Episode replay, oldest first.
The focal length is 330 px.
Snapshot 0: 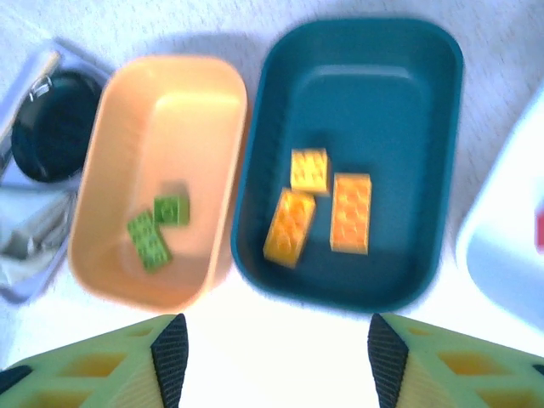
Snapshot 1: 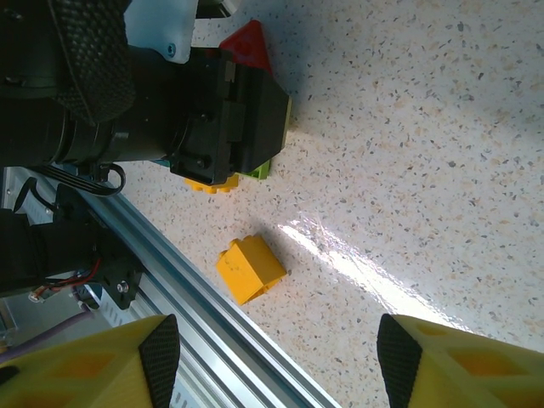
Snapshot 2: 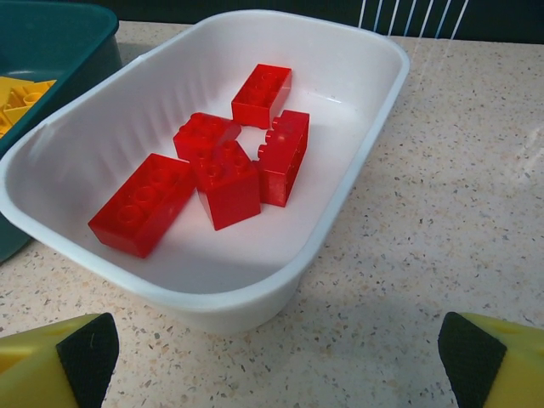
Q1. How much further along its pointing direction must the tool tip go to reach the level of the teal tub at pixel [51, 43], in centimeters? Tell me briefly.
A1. Still 27.1 cm.

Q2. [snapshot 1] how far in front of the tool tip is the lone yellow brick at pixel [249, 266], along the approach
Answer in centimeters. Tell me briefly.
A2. 13.1 cm or so.

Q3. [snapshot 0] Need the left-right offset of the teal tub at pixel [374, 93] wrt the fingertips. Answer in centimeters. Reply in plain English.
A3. 9.7 cm right to line up with the teal tub at pixel [374, 93].

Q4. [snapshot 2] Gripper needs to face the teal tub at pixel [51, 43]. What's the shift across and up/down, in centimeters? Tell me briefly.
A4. Roughly 20.8 cm left and 7.4 cm up.

